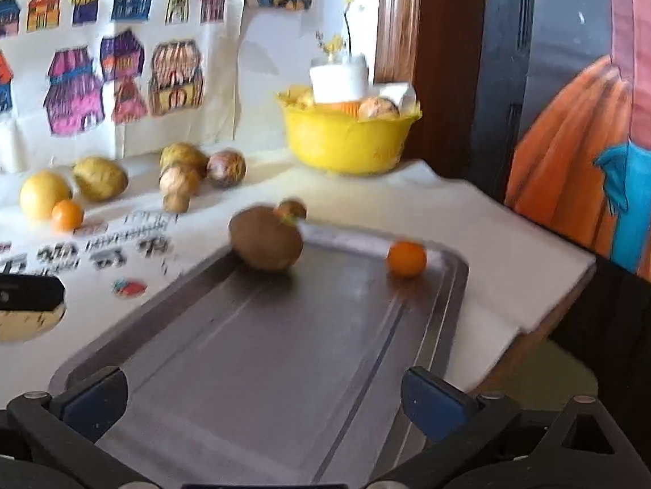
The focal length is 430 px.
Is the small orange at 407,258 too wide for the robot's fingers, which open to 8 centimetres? No
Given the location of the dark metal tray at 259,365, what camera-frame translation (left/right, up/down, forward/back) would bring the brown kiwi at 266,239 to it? Left by 0.5 centimetres; down by 8.5 centimetres; back by 7.3 centimetres
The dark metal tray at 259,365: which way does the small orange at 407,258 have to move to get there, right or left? Left
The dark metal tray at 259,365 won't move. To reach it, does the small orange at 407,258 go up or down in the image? Down
